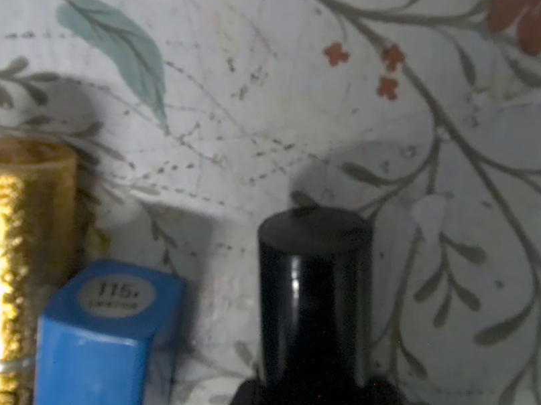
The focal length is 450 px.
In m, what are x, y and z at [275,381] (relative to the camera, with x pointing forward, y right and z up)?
(0.079, 0.001, -0.027)

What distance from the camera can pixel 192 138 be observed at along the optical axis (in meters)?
0.087

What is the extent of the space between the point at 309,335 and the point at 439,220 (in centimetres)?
3.2

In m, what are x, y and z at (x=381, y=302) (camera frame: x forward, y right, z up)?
(0.092, 0.023, -0.018)

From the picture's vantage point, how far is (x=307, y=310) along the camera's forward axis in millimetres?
74

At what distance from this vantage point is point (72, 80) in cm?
8.8

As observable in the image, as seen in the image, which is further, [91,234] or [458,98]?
[91,234]

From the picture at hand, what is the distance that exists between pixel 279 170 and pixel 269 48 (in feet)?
0.070

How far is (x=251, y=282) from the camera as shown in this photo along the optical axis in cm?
9.5

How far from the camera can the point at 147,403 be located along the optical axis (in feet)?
0.291

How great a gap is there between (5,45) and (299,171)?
0.059 meters

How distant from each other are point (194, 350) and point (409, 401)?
0.154 feet

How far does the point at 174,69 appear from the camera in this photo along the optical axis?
0.275 feet

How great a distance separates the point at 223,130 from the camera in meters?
0.086

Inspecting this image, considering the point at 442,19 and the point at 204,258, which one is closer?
the point at 442,19

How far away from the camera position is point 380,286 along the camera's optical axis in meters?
0.091

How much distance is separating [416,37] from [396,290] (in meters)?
0.046

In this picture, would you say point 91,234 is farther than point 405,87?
Yes

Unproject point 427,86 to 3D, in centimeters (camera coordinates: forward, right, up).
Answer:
(7.6, 2.8, 1.9)

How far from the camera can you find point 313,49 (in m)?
0.078

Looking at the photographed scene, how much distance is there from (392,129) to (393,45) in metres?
0.014
